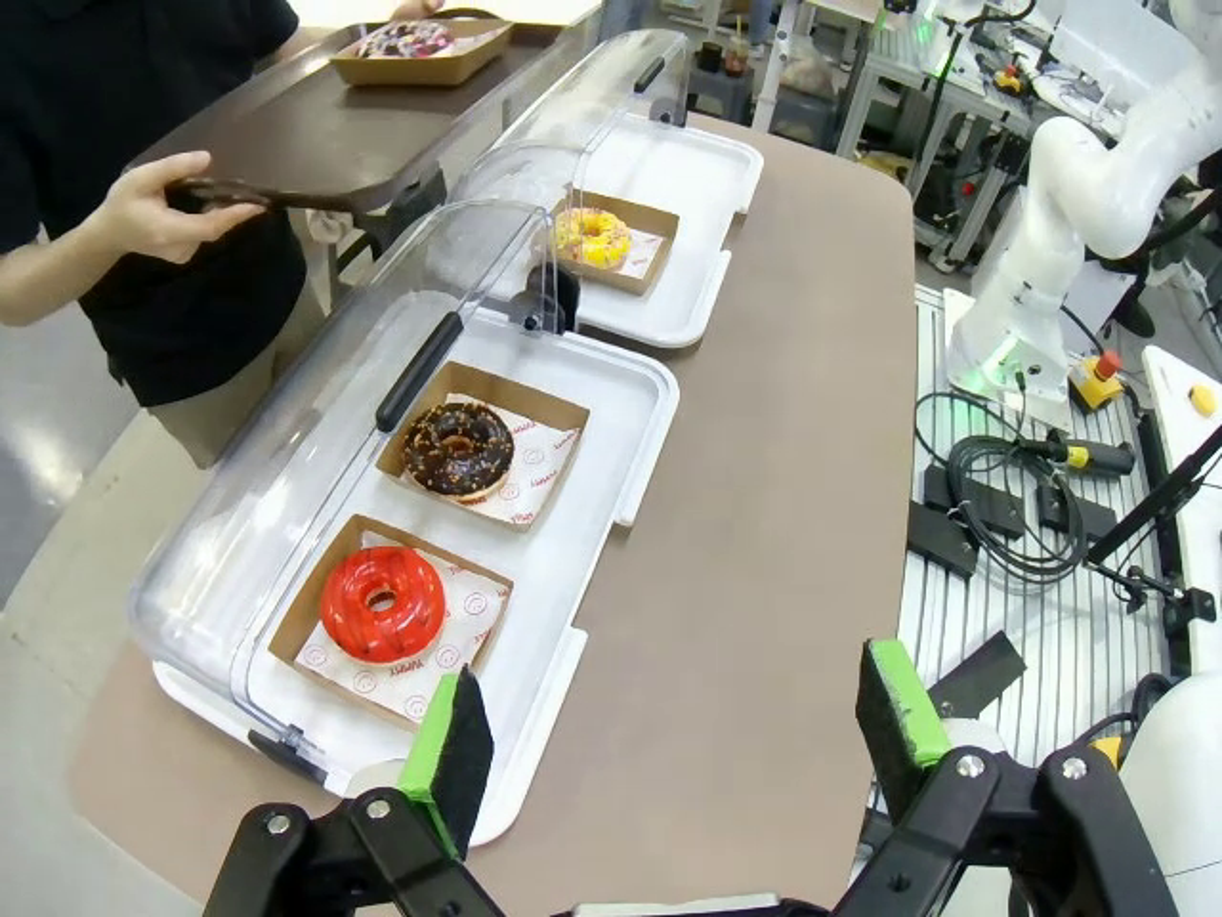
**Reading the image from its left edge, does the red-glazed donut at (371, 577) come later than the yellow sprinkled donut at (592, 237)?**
no

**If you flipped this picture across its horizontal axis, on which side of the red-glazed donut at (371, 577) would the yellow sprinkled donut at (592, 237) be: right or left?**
right

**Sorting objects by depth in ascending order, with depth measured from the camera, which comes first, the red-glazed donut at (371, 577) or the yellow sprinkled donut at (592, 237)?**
the red-glazed donut

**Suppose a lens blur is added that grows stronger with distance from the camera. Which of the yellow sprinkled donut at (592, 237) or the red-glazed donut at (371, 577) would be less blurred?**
the red-glazed donut

